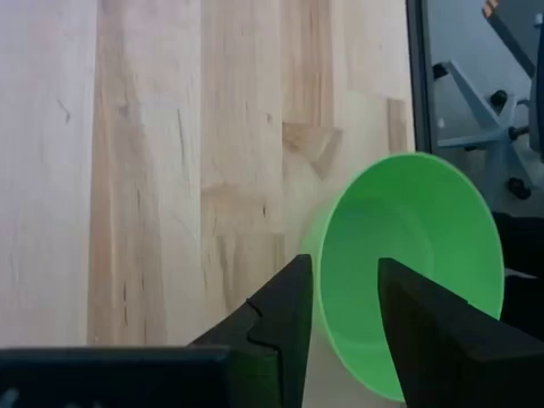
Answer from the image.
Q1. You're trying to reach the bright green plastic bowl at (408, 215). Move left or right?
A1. right

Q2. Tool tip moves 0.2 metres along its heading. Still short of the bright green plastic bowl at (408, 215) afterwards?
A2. No

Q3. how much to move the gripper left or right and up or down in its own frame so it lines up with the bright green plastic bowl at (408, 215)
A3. 0.046 metres right and 0.023 metres down

